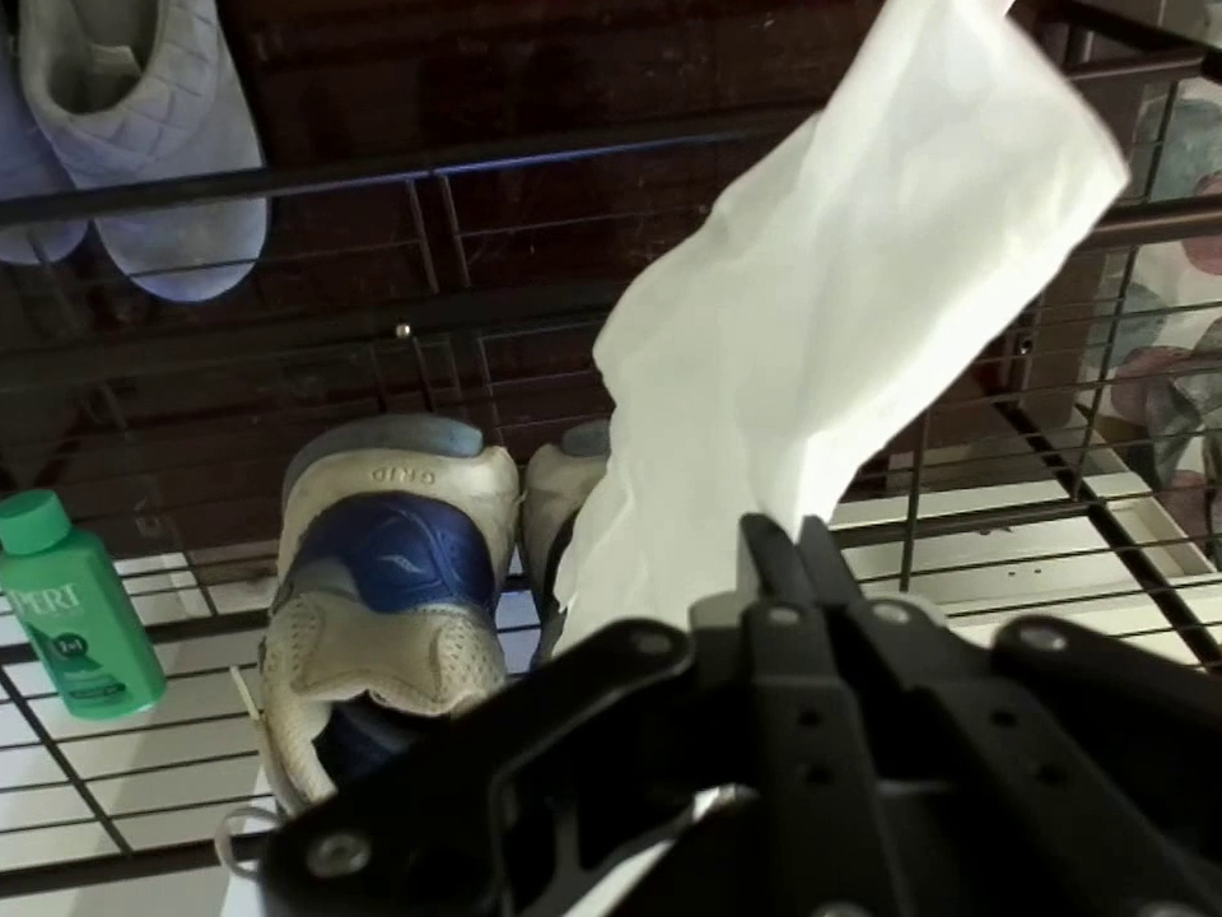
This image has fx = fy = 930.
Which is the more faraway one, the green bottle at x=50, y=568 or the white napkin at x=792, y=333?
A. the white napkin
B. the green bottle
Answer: B. the green bottle
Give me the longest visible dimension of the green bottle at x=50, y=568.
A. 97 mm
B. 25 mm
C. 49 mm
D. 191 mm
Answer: A. 97 mm
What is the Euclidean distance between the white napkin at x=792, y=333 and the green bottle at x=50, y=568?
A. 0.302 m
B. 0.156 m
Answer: A. 0.302 m
